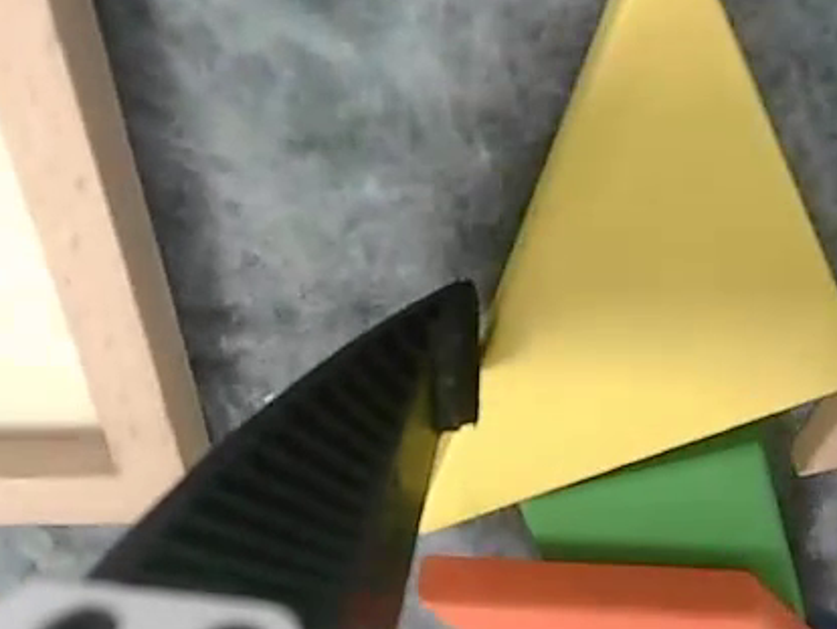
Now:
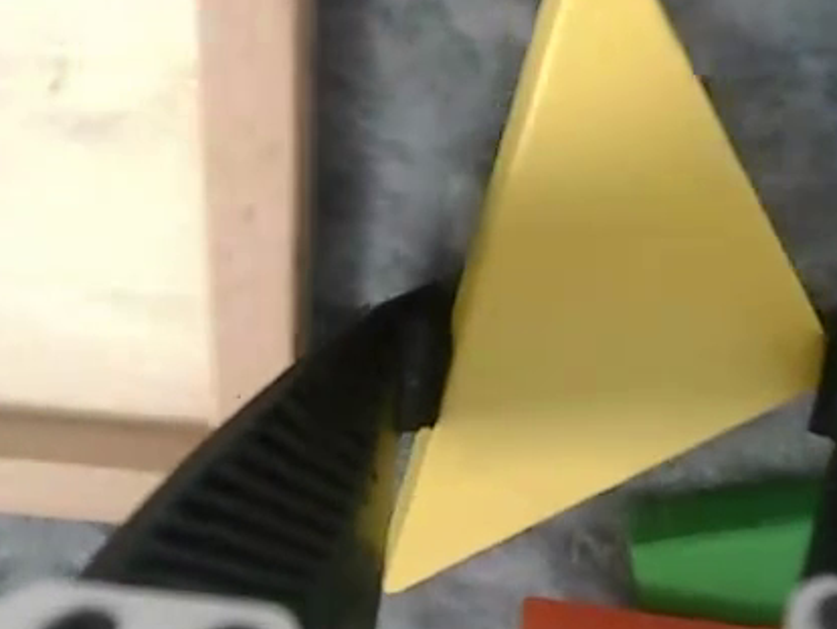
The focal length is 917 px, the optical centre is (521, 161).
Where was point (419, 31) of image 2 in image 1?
[215, 48]
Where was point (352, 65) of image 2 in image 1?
[156, 88]
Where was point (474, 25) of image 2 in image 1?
[259, 35]
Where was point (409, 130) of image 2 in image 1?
[225, 141]
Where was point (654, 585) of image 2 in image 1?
[549, 537]
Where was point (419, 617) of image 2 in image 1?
hidden
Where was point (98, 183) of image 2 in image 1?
out of view
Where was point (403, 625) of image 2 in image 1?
hidden
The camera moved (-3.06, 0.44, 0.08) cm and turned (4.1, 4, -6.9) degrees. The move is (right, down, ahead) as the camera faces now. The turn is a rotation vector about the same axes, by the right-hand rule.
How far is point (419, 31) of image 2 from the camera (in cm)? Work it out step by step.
Same point in image 1: (215, 48)
Lens distortion: small
Without the rotation = (215, 48) rotated by (-4.1, -4, 6.9) degrees = (157, 72)
Shift in x = 157 - 419 = -262 px
Pixels from centre = 157 - 521 = -364 px
Depth = (focal length * move right - pixels from centre * move ahead) / shift = (917 * (-3.06) - (-364) * 0.08) / (-262) = (-2806.02 - (-29.12)) / (-262) = -2776.9 / (-262) = 10.6 cm
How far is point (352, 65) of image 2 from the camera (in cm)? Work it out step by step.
Same point in image 1: (156, 88)
Lens distortion: small
Without the rotation = (156, 88) rotated by (-4.1, -4, 6.9) degrees = (90, 104)
Shift in x = 90 - 352 = -262 px
Pixels from centre = 90 - 521 = -431 px
Depth = (focal length * move right - pixels from centre * move ahead) / shift = (917 * (-3.06) - (-431) * 0.08) / (-262) = (-2806.02 - (-34.48)) / (-262) = -2771.54 / (-262) = 10.6 cm
